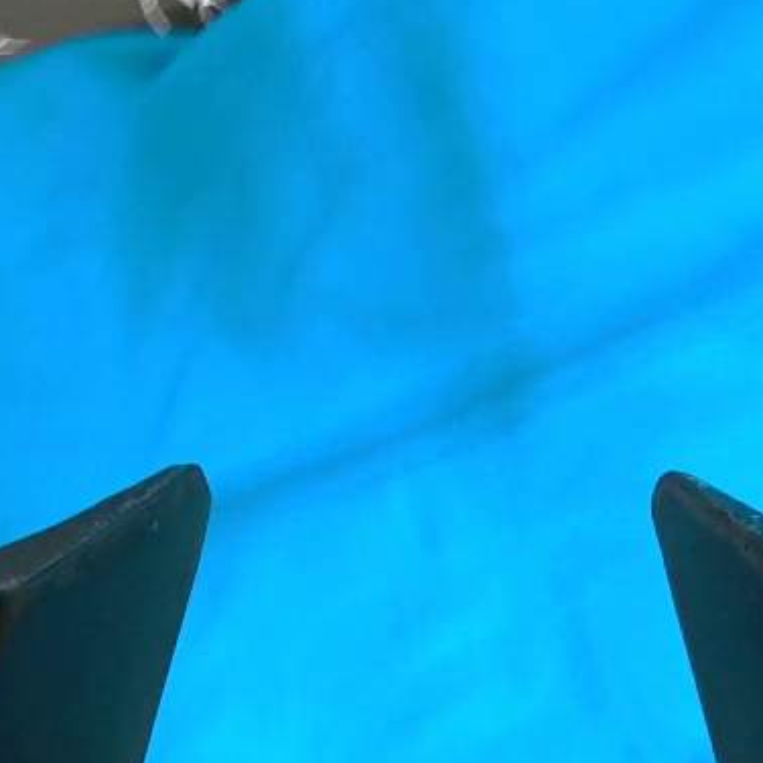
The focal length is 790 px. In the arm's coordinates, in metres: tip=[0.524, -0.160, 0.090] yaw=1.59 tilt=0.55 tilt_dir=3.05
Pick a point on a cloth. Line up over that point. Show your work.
Cloth: pixel (550, 197)
Going straight down, the gripper lands at: (414, 371)
Error right in the picture ≈ 0.035 m
Error up in the picture ≈ 0.047 m
Picture right, in the arm's axes = (cos(yaw), sin(yaw)) = (cos(1.59), sin(1.59)) = (-0.019, 1.000)
Picture up, in the arm's axes = (-sin(yaw), cos(yaw)) = (-1.000, -0.019)
Move = error right × picture right + error up × picture up = 0.035 × (-0.019, 1.000) + 0.047 × (-1.000, -0.019) = (-0.048, 0.034) m
New position = tip + move = (0.524, -0.160) + (-0.048, 0.034) = (0.476, -0.126) m
Length of the move = √((-0.048)² + 0.034²) = 0.059 m
Lined up already (within 0.02 m)? 0.059 ≥ 0.02, so no
